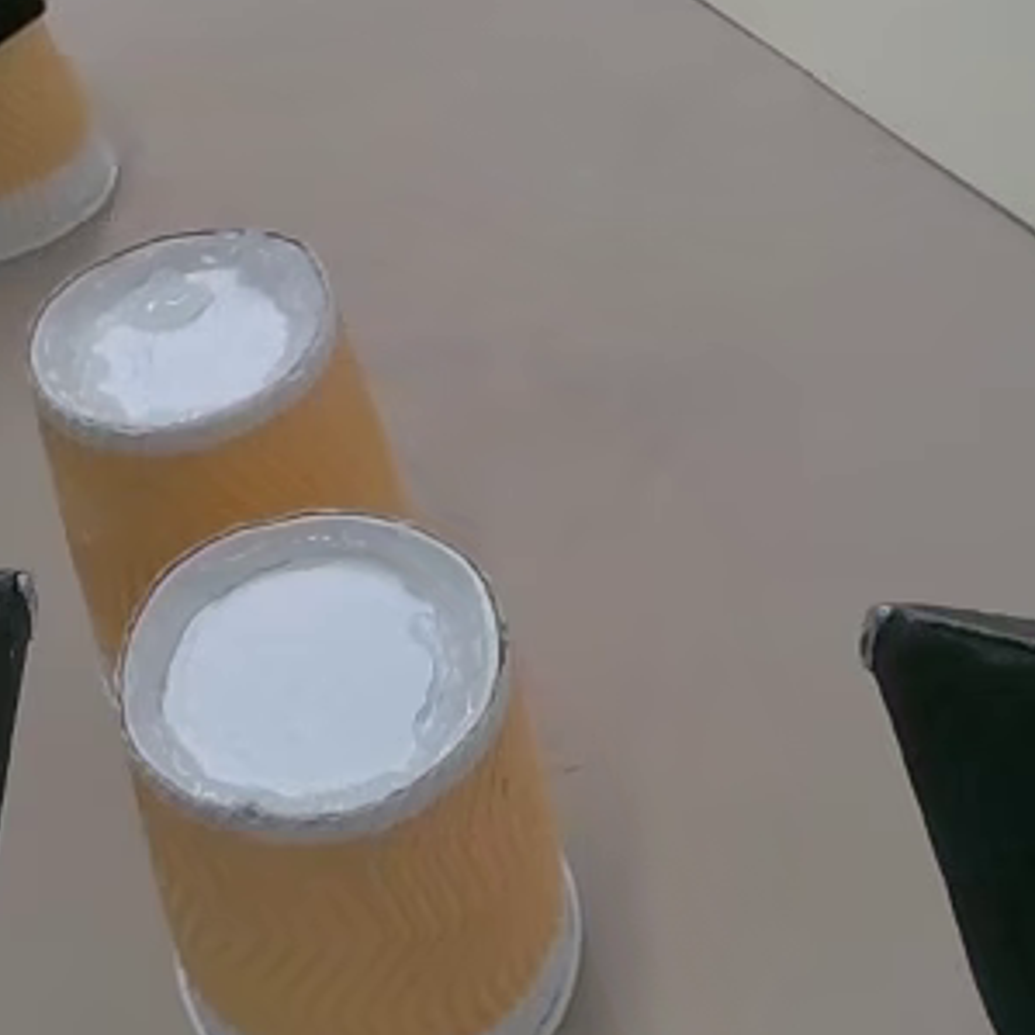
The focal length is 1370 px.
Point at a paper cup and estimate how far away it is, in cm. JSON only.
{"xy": [327, 735], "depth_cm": 17.3}
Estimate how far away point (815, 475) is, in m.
0.298
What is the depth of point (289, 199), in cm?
38.8
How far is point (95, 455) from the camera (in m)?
0.222
